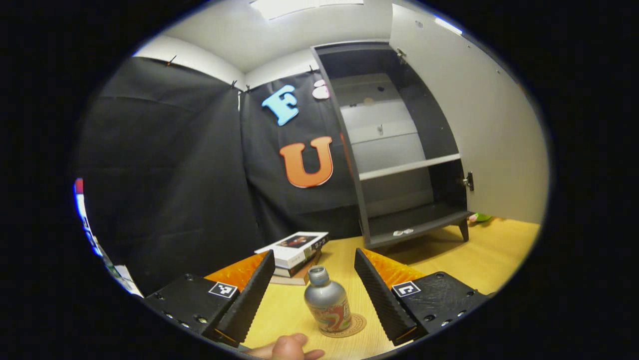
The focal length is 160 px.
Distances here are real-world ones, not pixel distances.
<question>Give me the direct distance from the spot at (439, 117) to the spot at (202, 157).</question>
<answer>104.9 centimeters.</answer>
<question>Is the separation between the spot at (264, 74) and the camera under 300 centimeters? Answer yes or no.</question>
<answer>Yes.</answer>
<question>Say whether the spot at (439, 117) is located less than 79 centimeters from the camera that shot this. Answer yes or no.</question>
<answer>Yes.</answer>
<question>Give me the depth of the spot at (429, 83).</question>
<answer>32.8 centimeters.</answer>
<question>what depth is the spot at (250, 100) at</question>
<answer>96.9 centimeters.</answer>
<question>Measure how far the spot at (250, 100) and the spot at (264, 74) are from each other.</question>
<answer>83.6 centimeters.</answer>
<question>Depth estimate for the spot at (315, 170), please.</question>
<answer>84.3 centimeters.</answer>
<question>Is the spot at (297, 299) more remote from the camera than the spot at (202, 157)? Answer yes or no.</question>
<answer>No.</answer>
